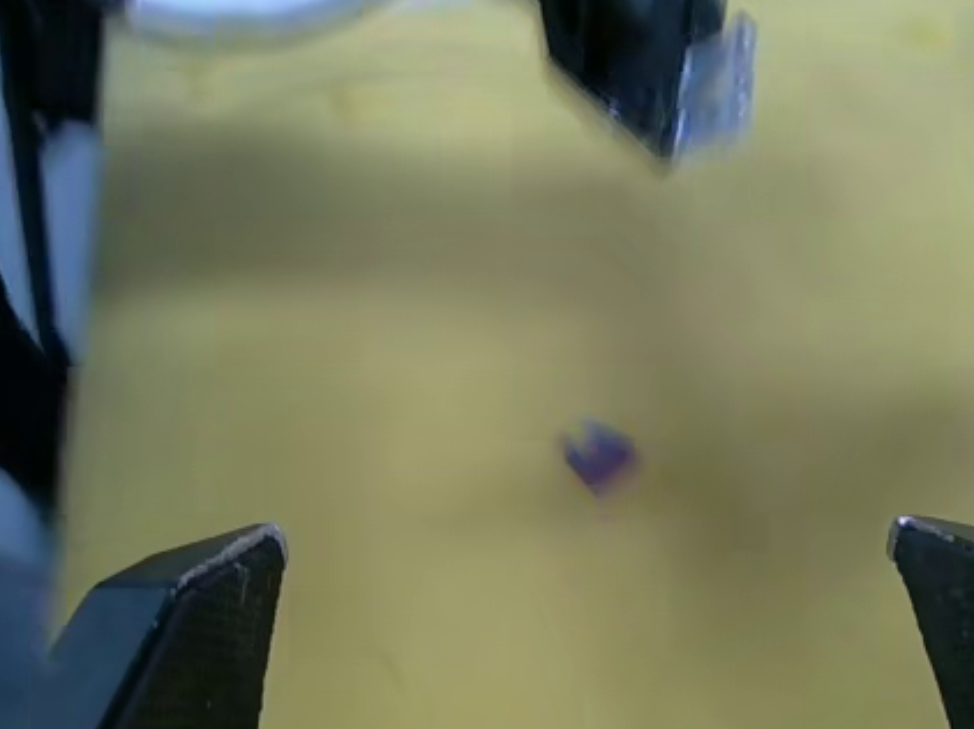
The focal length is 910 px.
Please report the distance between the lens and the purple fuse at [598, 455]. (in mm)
about 254 millimetres
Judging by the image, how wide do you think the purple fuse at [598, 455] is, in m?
about 0.016 metres
